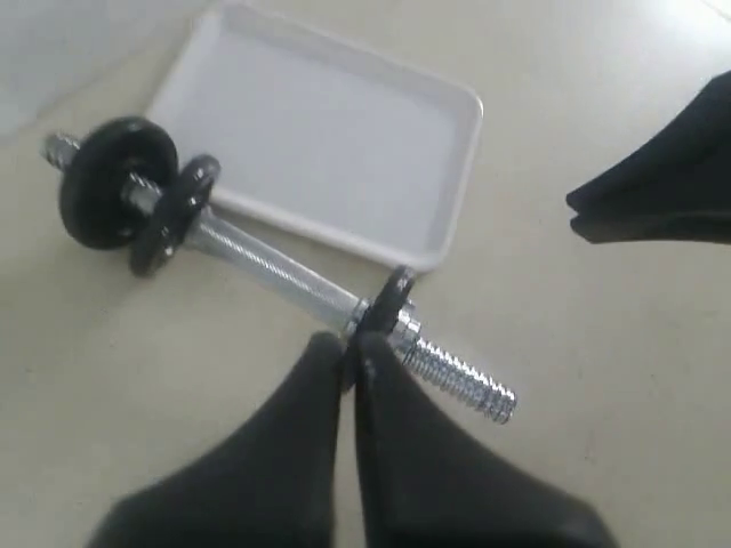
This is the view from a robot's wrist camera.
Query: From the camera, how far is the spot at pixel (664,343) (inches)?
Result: 17.3
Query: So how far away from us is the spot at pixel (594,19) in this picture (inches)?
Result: 23.2
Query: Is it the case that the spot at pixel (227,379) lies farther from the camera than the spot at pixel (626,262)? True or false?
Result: false
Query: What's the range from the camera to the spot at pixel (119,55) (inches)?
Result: 18.4
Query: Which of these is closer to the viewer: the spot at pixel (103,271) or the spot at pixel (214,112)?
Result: spot at pixel (103,271)
